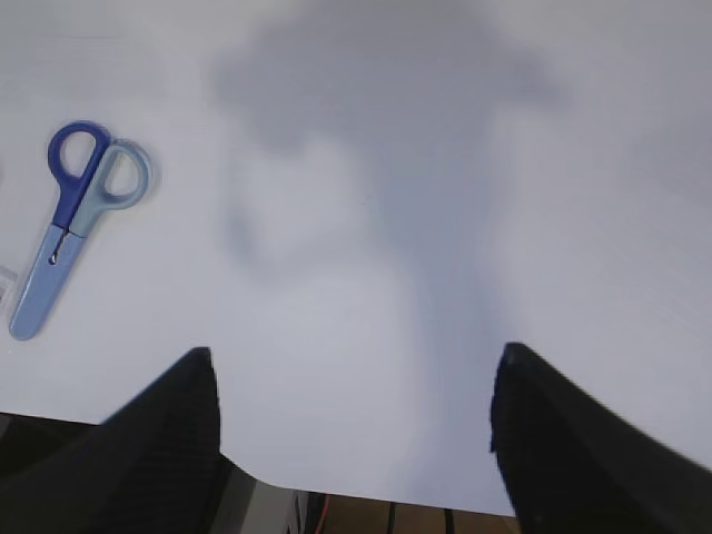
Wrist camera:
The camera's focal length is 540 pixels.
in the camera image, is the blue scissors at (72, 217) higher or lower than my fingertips higher
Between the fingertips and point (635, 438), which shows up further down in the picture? point (635, 438)
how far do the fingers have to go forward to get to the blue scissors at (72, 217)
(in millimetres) 171
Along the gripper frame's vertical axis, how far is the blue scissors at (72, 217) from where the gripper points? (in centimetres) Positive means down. 3
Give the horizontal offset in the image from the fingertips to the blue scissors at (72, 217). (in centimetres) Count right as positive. -14
